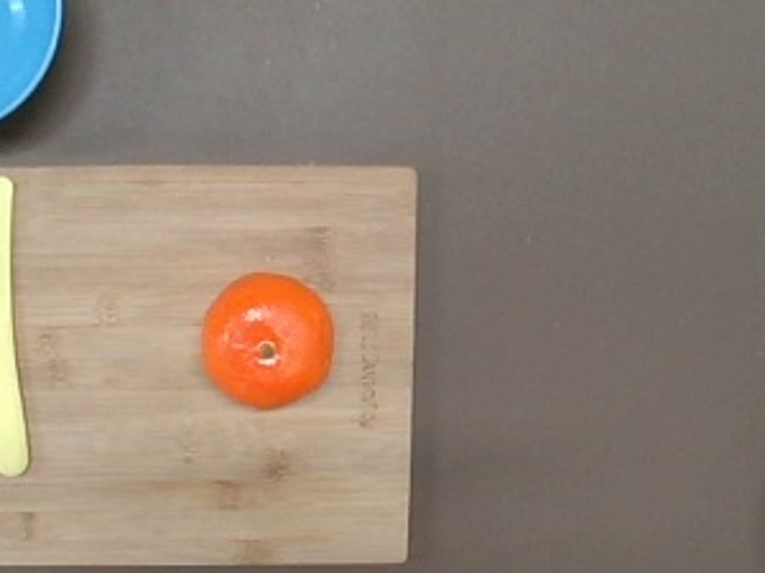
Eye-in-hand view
Query: Is the breadth of the orange near column 269, row 324 smaller than 20cm? Return a boolean.
Result: true
Query: What depth does the camera see the wooden cutting board at (centimeters)?
Result: 59.7cm
